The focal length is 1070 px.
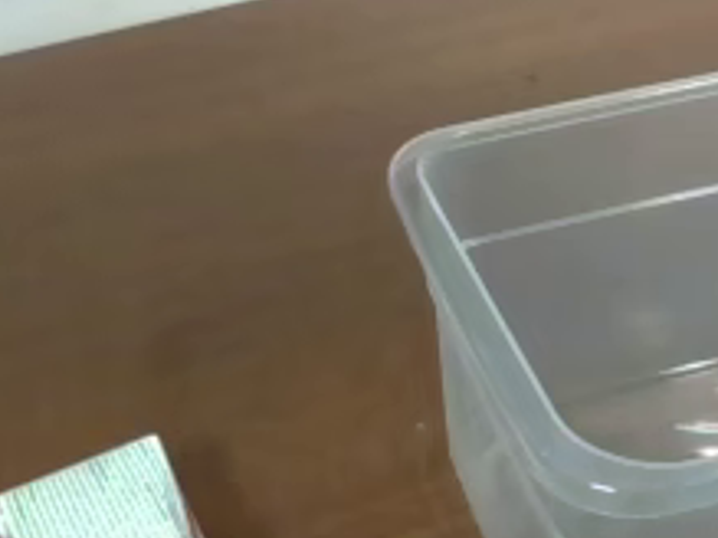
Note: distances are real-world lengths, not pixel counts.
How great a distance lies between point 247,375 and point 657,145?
5.99 inches

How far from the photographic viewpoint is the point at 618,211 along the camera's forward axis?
29.8cm

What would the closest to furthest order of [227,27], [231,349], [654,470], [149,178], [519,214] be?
[654,470] < [519,214] < [231,349] < [149,178] < [227,27]

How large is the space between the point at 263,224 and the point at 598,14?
0.783 feet

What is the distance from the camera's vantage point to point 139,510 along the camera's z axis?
10.64 inches

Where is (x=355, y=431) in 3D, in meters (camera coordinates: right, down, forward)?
(-0.001, 0.051, 0.332)

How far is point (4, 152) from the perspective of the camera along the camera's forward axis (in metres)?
0.50

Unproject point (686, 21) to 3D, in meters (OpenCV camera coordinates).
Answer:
(0.166, -0.124, 0.556)

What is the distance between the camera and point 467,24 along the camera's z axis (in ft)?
1.88

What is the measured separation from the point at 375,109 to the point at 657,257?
220 millimetres

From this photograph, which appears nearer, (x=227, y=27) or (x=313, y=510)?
(x=313, y=510)

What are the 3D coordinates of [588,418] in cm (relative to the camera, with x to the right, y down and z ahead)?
(7.1, 4.6, 32.9)

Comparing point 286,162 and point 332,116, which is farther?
point 332,116

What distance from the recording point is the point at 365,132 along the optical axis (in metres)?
0.49

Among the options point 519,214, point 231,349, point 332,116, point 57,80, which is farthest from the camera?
point 57,80

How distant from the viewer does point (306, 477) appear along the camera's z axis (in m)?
0.32

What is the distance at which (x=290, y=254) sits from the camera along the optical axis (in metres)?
0.41

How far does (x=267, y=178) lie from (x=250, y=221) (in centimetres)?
3.2

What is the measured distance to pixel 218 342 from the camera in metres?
0.37

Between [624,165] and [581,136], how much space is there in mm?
17

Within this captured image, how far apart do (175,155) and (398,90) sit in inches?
4.38

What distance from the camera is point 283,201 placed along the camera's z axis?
1.465ft

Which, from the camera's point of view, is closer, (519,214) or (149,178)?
(519,214)
